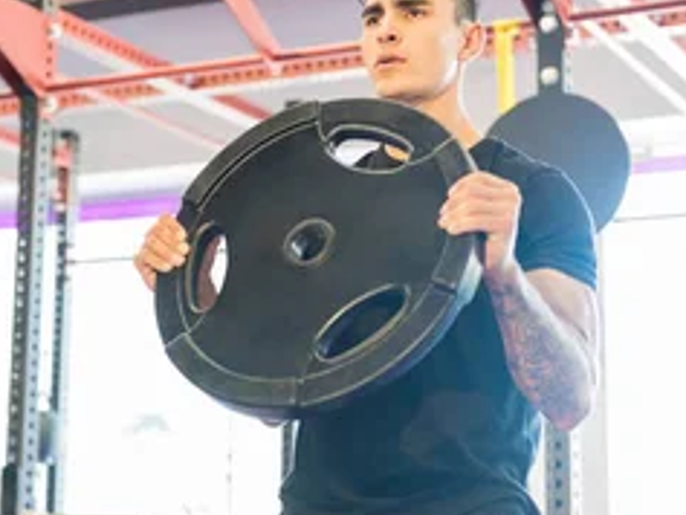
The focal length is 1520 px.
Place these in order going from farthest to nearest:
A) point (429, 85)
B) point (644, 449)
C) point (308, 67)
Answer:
1. point (644, 449)
2. point (308, 67)
3. point (429, 85)

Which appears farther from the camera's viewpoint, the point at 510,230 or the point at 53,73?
the point at 53,73

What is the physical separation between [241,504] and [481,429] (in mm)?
6177

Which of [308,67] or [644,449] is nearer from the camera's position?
[308,67]

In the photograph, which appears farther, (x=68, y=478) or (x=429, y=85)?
(x=68, y=478)

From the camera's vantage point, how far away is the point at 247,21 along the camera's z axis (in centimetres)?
463

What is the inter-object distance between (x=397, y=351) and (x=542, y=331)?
0.19m

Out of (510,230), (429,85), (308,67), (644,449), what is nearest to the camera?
(510,230)

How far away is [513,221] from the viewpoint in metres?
1.62

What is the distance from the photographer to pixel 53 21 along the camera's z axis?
185 inches

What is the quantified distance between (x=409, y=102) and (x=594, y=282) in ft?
1.09

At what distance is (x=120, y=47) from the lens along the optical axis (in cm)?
501

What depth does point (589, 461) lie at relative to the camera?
674 cm

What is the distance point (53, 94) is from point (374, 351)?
322 centimetres

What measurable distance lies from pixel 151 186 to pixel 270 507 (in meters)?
1.77

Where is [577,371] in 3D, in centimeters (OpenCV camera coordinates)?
(27, 13, 174)

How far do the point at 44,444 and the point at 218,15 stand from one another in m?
2.52

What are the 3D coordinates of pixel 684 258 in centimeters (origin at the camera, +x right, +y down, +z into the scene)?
(157, 0, 710)

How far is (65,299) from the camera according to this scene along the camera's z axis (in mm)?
6437

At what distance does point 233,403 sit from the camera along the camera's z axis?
5.54 ft

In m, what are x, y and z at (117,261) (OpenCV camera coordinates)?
(-1.24, 0.02, 8.29)

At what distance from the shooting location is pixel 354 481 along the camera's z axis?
1738 mm

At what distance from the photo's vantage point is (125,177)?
25.3 ft
